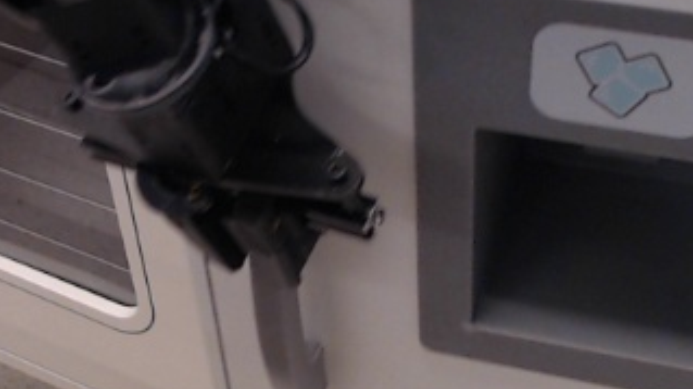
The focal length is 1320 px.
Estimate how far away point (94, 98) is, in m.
0.34
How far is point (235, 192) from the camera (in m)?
0.40
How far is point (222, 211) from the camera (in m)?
0.43
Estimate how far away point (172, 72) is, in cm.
33.2
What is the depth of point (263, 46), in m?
0.37
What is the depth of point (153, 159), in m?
0.40
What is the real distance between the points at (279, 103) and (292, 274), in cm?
6.4
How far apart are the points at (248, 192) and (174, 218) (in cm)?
3.8
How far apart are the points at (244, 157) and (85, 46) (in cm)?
6.2
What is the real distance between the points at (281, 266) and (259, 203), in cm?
3.8
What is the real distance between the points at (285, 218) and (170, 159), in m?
0.04
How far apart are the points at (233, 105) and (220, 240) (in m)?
0.08
